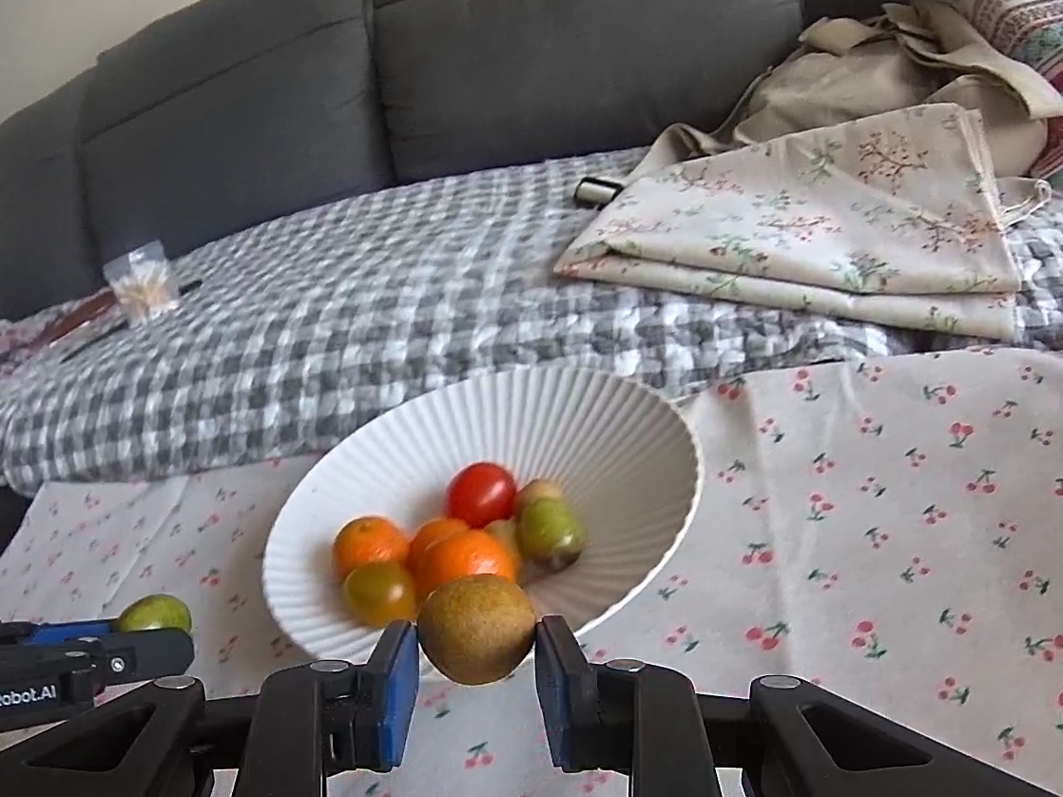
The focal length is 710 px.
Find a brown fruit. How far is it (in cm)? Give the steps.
Position in the image: (477, 630)
Opposite edges: (461, 577), (496, 681)
Apparent span = sqrt((496 - 461)^2 + (681 - 577)^2) = 110 px
Actual span ≈ 2.2 cm
Depth = focal length * actual span / apparent span = 710 * 2.2 / 110 = 14.2 cm
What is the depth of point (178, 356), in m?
0.557
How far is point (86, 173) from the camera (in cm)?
105.5
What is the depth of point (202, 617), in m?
0.381
